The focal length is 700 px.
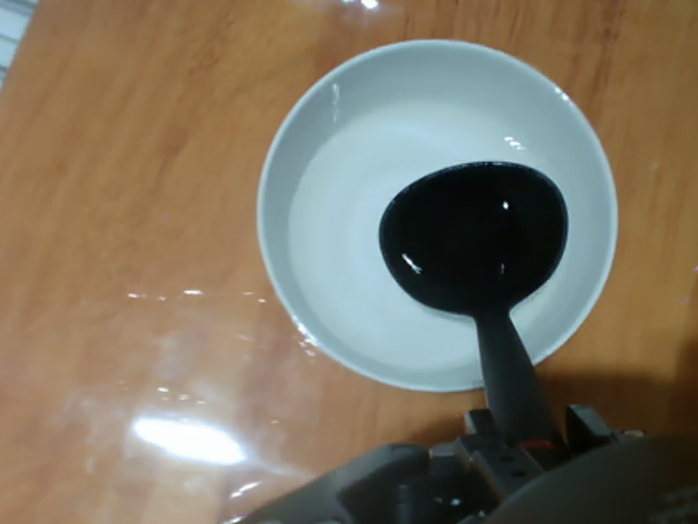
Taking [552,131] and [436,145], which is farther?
[436,145]

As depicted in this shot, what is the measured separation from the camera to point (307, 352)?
410 mm

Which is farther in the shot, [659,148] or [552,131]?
[659,148]

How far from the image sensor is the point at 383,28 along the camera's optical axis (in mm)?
455

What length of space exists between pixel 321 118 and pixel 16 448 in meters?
0.24

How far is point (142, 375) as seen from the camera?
40.4 cm

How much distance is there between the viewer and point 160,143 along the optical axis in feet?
1.43

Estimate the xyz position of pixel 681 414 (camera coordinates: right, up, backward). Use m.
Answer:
(0.200, -0.092, -0.410)

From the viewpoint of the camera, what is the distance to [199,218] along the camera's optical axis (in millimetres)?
425

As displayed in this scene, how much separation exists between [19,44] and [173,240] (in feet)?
0.51

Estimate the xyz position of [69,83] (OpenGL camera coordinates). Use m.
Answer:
(-0.168, 0.108, -0.442)

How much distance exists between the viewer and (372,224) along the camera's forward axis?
410 mm

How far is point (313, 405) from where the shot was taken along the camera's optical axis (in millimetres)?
404

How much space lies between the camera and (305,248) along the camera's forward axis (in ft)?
1.29

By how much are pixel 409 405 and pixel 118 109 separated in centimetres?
24.8

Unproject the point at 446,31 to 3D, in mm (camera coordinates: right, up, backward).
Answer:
(64, 150, -455)

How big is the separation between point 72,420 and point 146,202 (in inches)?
5.05

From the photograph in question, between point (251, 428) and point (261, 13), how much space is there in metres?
0.26

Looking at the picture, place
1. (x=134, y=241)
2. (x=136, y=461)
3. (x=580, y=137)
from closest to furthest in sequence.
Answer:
1. (x=580, y=137)
2. (x=136, y=461)
3. (x=134, y=241)

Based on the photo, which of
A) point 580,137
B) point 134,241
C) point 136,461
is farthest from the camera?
point 134,241

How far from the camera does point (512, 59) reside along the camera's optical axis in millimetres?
363

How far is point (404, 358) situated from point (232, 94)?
19.5 cm
